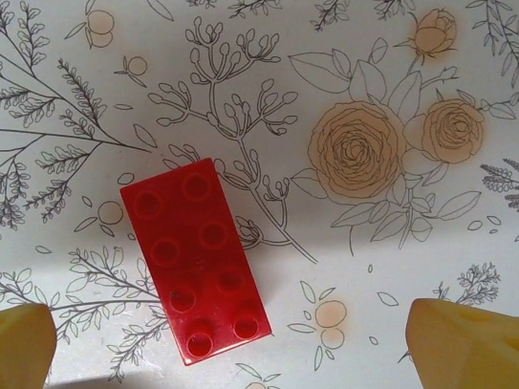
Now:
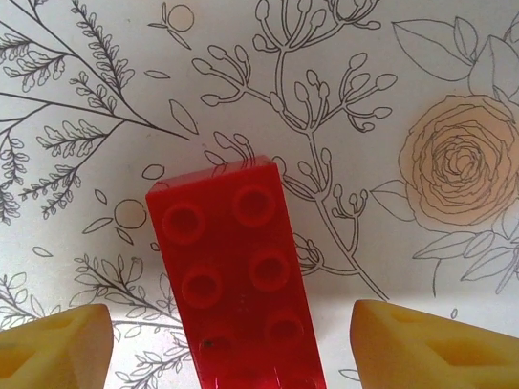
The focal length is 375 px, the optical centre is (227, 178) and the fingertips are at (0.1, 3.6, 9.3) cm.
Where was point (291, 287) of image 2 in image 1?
[232, 246]
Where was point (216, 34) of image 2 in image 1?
[163, 75]
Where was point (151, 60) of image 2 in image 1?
[118, 97]
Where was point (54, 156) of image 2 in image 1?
[50, 173]
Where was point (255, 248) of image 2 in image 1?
[201, 219]
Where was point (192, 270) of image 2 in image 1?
[157, 238]
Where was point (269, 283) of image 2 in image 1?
[213, 243]
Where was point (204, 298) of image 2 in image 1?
[167, 259]
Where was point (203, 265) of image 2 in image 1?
[165, 234]
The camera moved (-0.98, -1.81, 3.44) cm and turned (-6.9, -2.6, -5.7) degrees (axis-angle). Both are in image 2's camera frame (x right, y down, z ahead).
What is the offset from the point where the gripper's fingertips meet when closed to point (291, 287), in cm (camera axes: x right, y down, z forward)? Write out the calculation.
Match in image 1: (232, 246)
Lens distortion: small
Without the rotation = (232, 246) rotated by (6.9, 2.6, 5.7) degrees = (244, 201)
Shift in y = 201 − 287 = -86 px
Pixels from centre = 201 − 178 = 23 px
Depth = (focal length × move down − pixels from centre × move ahead) ÷ shift = (375 × (-1.81) − 23 × 3.44) ÷ (-86) = (-678.75 − 79.12) ÷ (-86) = -757.87 ÷ (-86) = 8.8 cm
Right of the camera = (x − centre x) × depth ÷ focal length = (291 − 227) × 8.8 ÷ 375 = 1.5 cm
Down from the camera = (y − centre y) × depth ÷ focal length = (287 − 178) × 8.8 ÷ 375 = 2.6 cm
Offset = (right, down, depth) − fingertips = (1.5, 2.6, 8.8) − (0.1, 3.6, 9.3) = (1.4, -1.0, -0.5) cm
If I closed now, would that point be between the fingertips? maybe
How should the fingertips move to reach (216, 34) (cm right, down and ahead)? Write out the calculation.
Match in image 1: (163, 75)
Lens distortion: small
Without the rotation = (163, 75) rotated by (6.9, 2.6, 5.7) degrees = (191, 20)
Shift in x = 191 − 216 = -25 px
Pixels from centre = 191 − 227 = -36 px
Depth = (focal length × move right − pixels from centre × move ahead) ÷ shift = (375 × (-0.98) − (-36) × 3.44) ÷ (-25) = (-367.5 − (-123.84)) ÷ (-25) = -243.66 ÷ (-25) = 9.7 cm
Right of the camera = (x − centre x) × depth ÷ focal length = (216 − 227) × 9.7 ÷ 375 = -0.3 cm
Down from the camera = (y − centre y) × depth ÷ focal length = (34 − 178) × 9.7 ÷ 375 = -3.7 cm
Offset = (right, down, depth) − fingertips = (-0.3, -3.7, 9.7) − (0.1, 3.6, 9.3) = (-0.4, -7.3, 0.4) cm
If I closed now, would that point be between the fingertips? no
